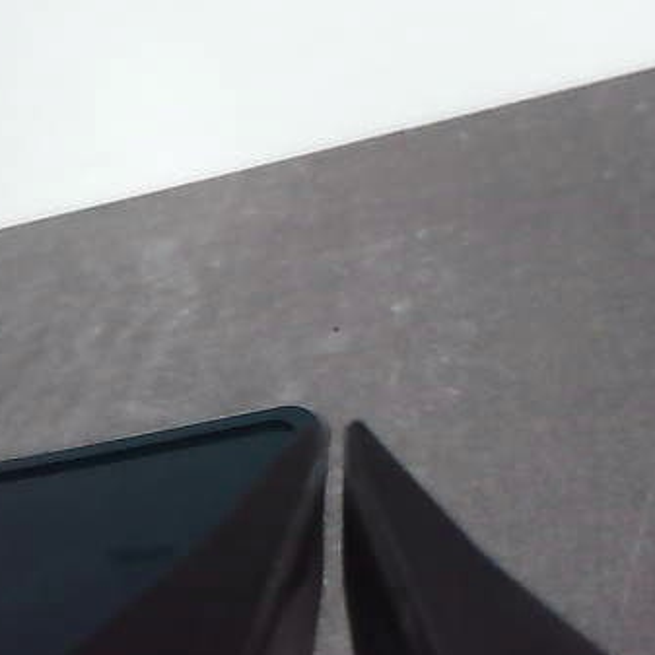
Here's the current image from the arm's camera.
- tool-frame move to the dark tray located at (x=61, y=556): Left: 4.9 inches, then down: 8.4 inches, then forward: 8.8 inches.
